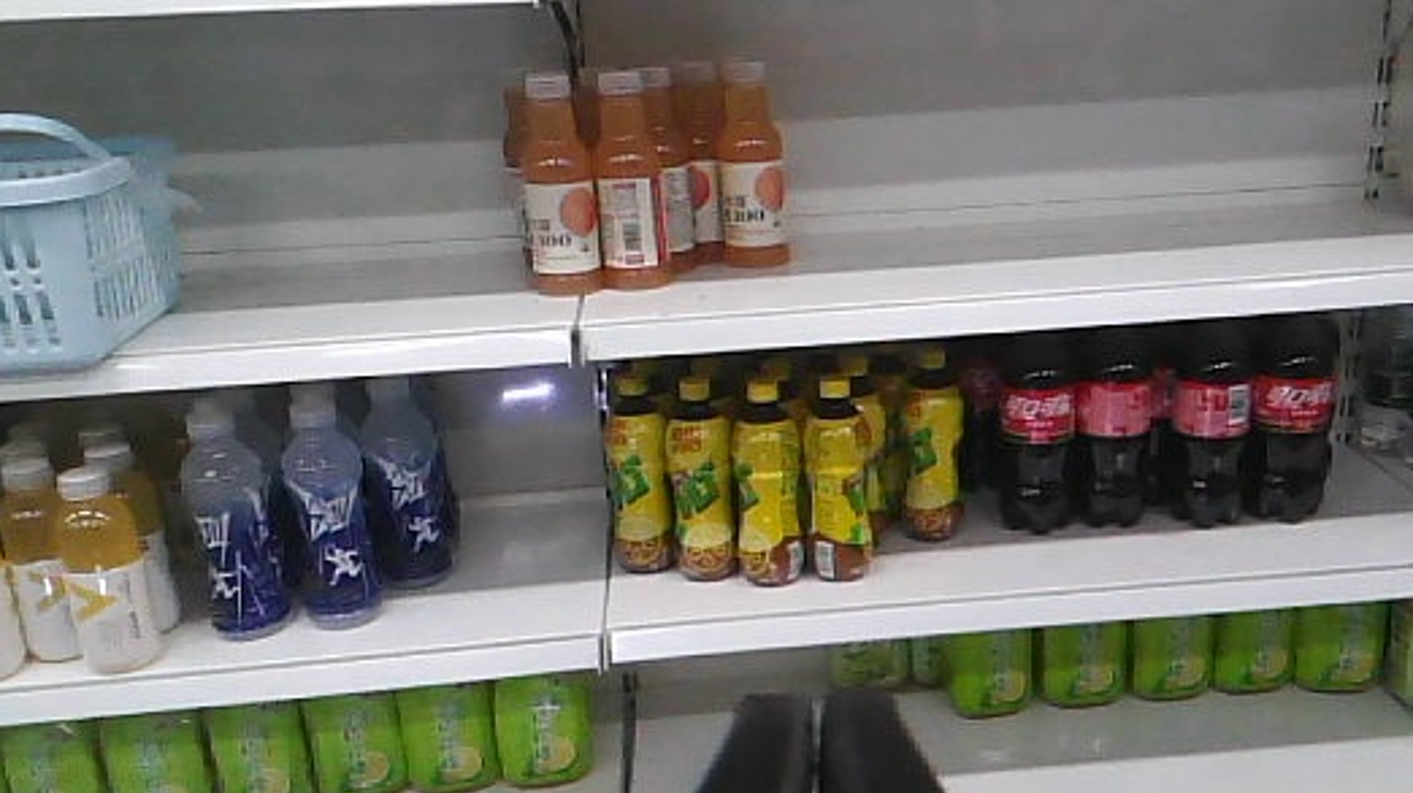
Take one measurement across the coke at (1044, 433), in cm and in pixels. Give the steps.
Physical size: about 7.3 cm
Edge pixels: (1002, 433), (1073, 433)
Apparent size = 1073 - 1002 = 71 px
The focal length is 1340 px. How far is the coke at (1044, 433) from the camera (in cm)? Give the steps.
Distance from the camera = focal length * physical size / apparent size = 1340 * 7.3 / 71 = 137.8 cm
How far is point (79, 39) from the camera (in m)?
1.340
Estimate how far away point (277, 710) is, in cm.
139.9
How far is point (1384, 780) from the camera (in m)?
1.418
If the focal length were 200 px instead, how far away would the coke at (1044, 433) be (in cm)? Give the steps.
Distance from the camera = focal length * physical size / apparent size = 200 * 7.3 / 71 = 20.6 cm
